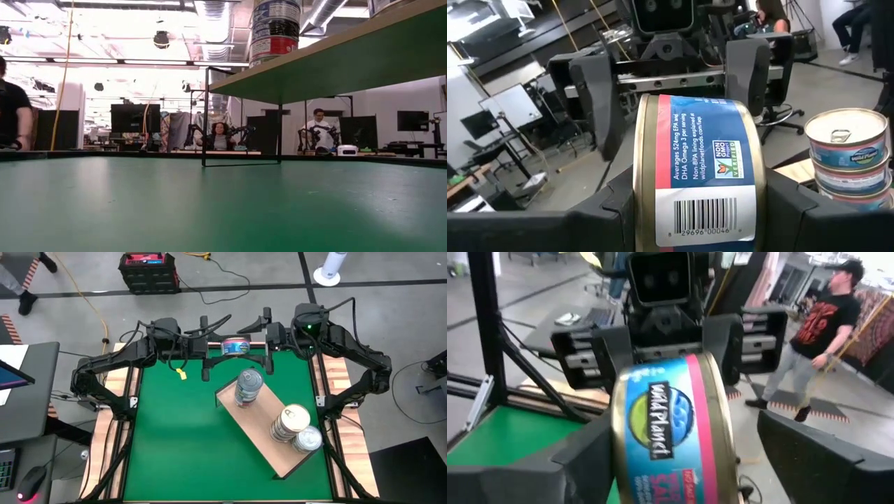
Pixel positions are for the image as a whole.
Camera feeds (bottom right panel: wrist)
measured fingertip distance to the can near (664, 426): 3 cm
